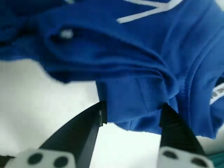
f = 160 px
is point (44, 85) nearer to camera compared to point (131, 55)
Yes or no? no
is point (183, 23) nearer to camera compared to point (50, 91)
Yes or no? yes
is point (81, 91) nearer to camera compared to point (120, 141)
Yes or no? yes
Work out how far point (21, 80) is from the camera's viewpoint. 0.160 m
